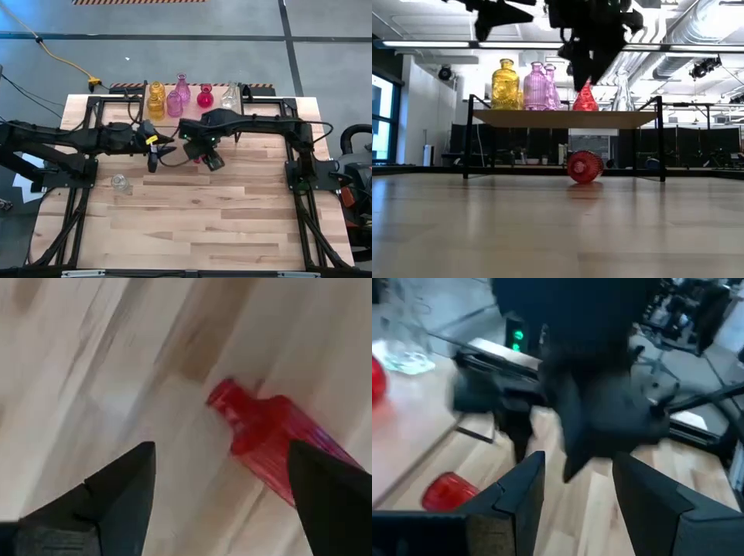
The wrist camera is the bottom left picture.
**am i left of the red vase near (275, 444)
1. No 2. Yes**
2

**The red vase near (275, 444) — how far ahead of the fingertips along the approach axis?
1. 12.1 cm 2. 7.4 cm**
1

